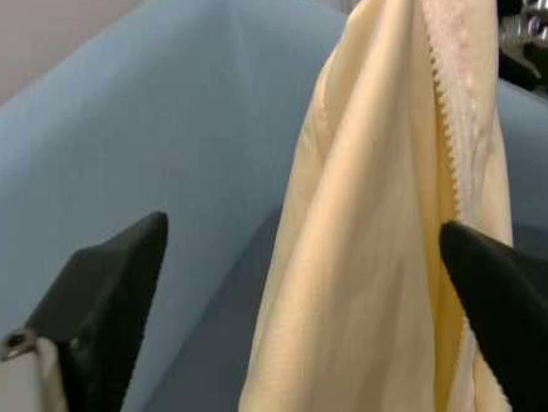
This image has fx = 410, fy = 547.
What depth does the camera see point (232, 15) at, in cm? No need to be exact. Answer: approximately 75 cm
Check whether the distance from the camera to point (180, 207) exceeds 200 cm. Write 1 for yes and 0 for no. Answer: 0
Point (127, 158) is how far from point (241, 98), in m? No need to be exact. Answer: approximately 0.27 m
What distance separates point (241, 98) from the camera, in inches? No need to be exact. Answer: approximately 30 in
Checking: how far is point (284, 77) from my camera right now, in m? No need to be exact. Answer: approximately 0.77 m
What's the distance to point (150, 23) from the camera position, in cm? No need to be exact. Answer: approximately 65 cm
